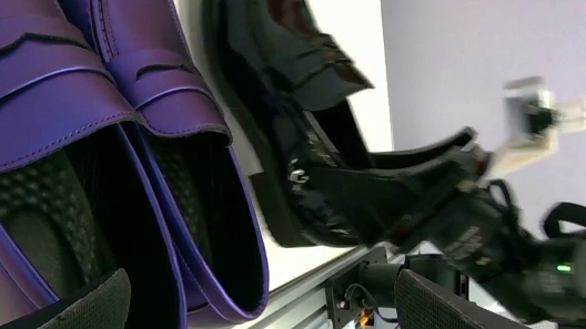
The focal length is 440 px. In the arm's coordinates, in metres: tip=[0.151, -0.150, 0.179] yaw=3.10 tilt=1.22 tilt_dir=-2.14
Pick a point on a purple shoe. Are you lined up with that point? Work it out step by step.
Purple shoe: at (118, 0)
Going straight down, the gripper lands at: (52, 268)
Error right in the image ~ 0.022 m
Error up in the image ~ 0.151 m
Image right, in the arm's axes = (cos(yaw), sin(yaw)) = (cos(3.10), sin(3.10)) = (-0.999, 0.042)
Image up, in the arm's axes = (-sin(yaw), cos(yaw)) = (-0.042, -0.999)
Move = error right * image right + error up * image up = 0.022 * (-0.999, 0.042) + 0.151 * (-0.042, -0.999) = (-0.028, -0.150) m
Target = tip + move = (0.151, -0.150) + (-0.028, -0.150) = (0.123, -0.300) m
Distance to move = sqrt((-0.028)**2 + (-0.150)**2) = 0.153 m
Lined up (within 0.02 m)? 0.153 >= 0.02, so no
